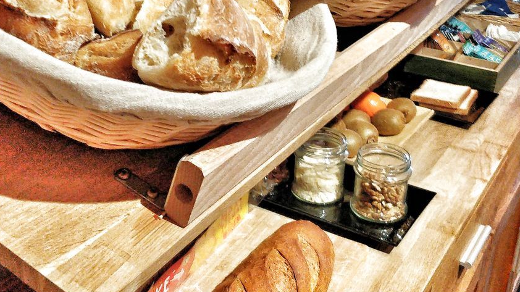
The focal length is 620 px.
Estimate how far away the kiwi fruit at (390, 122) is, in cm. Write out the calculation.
Edges: (371, 121), (406, 121)
Actual span ≈ 8.0 cm
Span in pixels = 406 - 371 = 35 px
Distance = focal length · actual span / span in pixels = 620 · 8.0 / 35 = 141.7 cm
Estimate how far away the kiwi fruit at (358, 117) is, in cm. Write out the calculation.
Edges: (341, 119), (370, 119)
Actual span ≈ 6.5 cm
Span in pixels = 370 - 341 = 29 px
Distance = focal length · actual span / span in pixels = 620 · 6.5 / 29 = 139.0 cm
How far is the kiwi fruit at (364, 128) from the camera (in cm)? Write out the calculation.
Edges: (352, 118), (377, 141)
Actual span ≈ 7.3 cm
Span in pixels = √((377 - 352)² + (141 - 118)²) = 34 px
Distance = focal length · actual span / span in pixels = 620 · 7.3 / 34 = 133.1 cm
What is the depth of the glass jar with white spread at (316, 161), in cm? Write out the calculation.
Edges: (323, 127), (323, 205)
Actual span ≈ 14.7 cm
Span in pixels = 205 - 127 = 78 px
Distance = focal length · actual span / span in pixels = 620 · 14.7 / 78 = 116.8 cm
